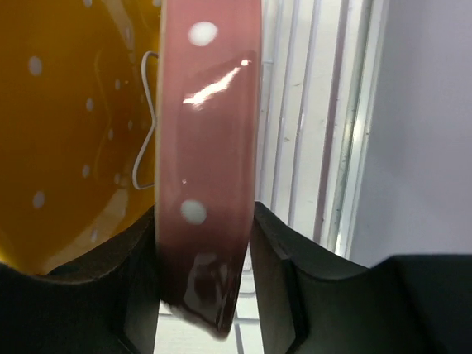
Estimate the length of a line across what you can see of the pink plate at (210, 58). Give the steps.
Actual size ≈ 2.8 cm
Edges: (157, 143), (254, 148)
Size in the image = √((254 − 157)² + (148 − 143)²) = 97 px
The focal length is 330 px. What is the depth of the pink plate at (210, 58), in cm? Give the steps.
Distance = focal length × actual size ÷ size in the image = 330 × 2.8 ÷ 97 = 9.5 cm
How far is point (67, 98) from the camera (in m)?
0.123
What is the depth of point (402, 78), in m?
0.277
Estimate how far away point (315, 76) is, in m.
0.272
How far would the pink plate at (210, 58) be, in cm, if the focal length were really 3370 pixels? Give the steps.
Distance = focal length × actual size ÷ size in the image = 3370 × 2.8 ÷ 97 = 97.3 cm
